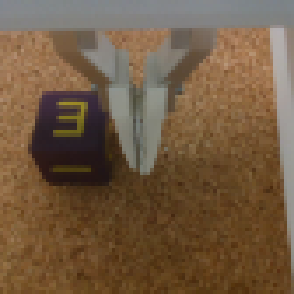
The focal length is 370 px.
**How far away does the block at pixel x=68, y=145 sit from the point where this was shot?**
around 169 mm

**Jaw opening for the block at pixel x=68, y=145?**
around 34 mm

